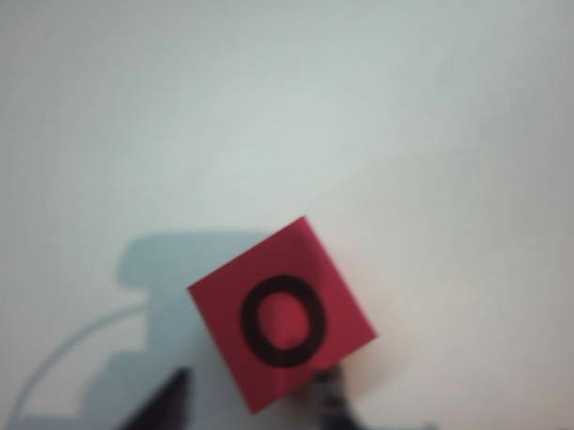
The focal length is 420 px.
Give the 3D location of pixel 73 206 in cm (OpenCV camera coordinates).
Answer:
(-11.1, -0.5, 22.3)

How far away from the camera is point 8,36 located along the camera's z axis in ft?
0.82

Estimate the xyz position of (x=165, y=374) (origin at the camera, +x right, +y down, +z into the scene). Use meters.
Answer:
(-0.057, 0.075, 0.200)

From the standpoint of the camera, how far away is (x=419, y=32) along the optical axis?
8.45 inches

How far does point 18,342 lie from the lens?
8.39 inches

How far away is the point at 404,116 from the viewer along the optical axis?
20.8 centimetres

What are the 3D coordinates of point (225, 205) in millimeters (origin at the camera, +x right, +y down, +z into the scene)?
(-31, -5, 212)

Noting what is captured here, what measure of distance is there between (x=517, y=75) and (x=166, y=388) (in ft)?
0.68

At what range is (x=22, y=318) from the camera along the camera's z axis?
0.706ft

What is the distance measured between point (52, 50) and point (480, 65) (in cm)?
23.1

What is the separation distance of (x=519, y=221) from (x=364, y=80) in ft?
0.33

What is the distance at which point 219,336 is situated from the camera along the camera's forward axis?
5.83 inches

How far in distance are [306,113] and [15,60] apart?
6.78 inches

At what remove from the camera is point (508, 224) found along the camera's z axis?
19.2 cm

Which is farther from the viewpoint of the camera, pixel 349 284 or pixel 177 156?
pixel 177 156

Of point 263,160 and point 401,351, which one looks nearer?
point 401,351

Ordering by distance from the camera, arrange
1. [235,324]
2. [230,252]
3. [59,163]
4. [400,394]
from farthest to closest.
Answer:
[59,163] → [230,252] → [400,394] → [235,324]

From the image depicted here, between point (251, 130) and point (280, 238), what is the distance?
8.5 cm

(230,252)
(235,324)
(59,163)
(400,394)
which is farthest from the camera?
(59,163)

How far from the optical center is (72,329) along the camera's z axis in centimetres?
21.1

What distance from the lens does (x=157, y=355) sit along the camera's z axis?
202 millimetres
